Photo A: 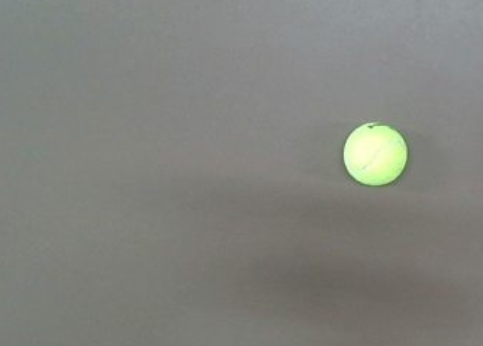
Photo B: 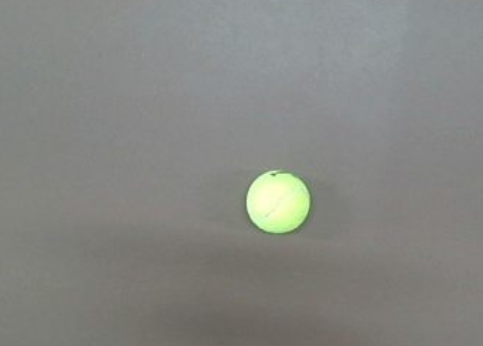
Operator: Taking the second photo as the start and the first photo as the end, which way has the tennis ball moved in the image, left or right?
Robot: Right
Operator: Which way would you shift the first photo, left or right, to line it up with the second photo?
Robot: Left
